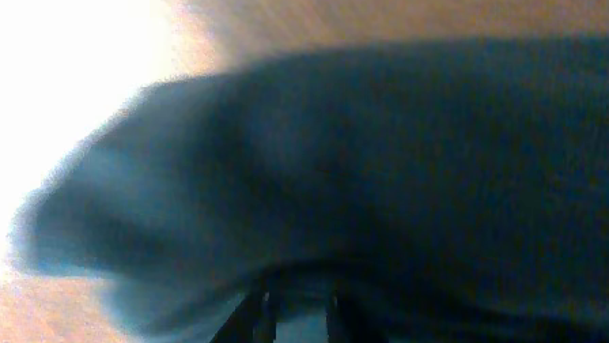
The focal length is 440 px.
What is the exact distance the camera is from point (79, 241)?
174 millimetres

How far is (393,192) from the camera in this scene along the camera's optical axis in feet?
0.472

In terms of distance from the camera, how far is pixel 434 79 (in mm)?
138

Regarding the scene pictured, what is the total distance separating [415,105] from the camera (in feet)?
0.458

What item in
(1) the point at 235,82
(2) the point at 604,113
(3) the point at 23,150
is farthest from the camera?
(3) the point at 23,150

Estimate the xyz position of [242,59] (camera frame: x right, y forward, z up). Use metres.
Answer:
(-0.022, 0.155, 0.040)

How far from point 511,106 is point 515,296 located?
0.194 ft

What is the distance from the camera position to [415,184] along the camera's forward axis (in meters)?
0.142

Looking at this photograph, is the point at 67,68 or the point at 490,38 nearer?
the point at 490,38

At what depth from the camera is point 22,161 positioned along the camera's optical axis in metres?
0.178

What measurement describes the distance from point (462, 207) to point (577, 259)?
3.7cm

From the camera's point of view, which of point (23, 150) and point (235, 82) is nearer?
point (235, 82)

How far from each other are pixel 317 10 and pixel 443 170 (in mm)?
68

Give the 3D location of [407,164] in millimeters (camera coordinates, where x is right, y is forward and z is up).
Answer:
(33, 142, 3)

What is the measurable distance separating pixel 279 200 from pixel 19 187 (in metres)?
0.113

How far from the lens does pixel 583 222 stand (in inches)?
5.26

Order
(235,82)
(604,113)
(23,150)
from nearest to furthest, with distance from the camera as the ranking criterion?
(604,113) → (235,82) → (23,150)

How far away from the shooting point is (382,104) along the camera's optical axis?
5.59 inches

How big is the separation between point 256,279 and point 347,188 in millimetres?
46

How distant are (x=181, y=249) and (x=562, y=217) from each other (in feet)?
0.417

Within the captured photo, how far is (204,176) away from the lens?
157mm

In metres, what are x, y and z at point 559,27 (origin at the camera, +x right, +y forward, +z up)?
(0.078, 0.133, 0.044)

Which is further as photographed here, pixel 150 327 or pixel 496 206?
pixel 150 327
